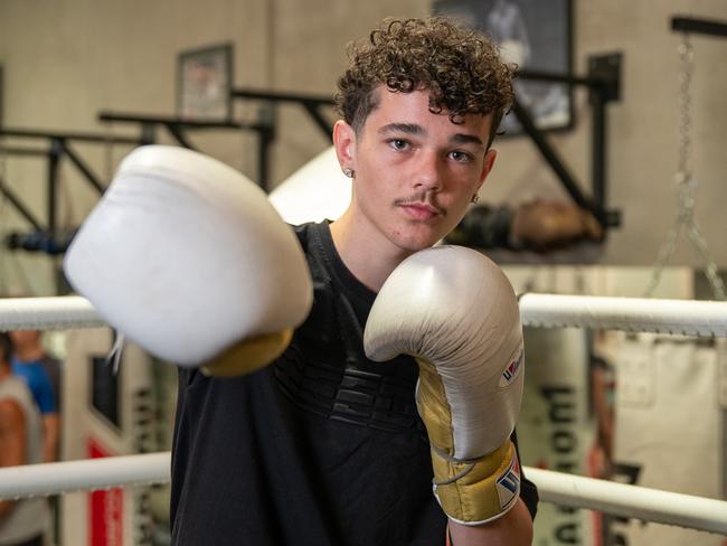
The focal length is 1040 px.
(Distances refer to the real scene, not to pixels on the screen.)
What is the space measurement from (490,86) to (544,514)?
144cm

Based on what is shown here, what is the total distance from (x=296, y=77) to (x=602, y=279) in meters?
1.88

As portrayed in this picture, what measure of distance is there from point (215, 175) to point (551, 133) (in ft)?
7.58

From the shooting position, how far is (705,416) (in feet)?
6.44

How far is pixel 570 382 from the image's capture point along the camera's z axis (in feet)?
7.22

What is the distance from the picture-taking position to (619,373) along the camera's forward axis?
6.90ft

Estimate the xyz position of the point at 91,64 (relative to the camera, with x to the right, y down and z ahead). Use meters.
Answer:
(-1.36, -1.04, 5.21)

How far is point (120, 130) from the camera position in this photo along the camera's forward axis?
497cm

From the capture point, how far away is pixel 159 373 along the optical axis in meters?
2.70

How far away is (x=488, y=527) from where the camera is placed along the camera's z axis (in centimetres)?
97

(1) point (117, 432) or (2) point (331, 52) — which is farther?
(2) point (331, 52)

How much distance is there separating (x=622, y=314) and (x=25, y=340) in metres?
2.24

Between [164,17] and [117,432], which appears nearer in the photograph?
[117,432]

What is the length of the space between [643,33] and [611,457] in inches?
47.1

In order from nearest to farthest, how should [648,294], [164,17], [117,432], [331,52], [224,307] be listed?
[224,307] → [648,294] → [117,432] → [331,52] → [164,17]

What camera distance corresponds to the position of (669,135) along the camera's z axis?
8.76 feet

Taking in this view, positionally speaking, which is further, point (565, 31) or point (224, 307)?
point (565, 31)

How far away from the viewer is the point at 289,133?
12.8 ft

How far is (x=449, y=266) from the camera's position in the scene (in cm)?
88

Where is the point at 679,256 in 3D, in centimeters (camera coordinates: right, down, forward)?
(79, -4, 261)

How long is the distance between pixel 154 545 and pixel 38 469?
4.72 feet

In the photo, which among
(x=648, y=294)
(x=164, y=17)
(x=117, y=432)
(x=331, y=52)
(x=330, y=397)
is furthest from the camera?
(x=164, y=17)

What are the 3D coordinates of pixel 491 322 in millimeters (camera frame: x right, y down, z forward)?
(107, 42, 875)
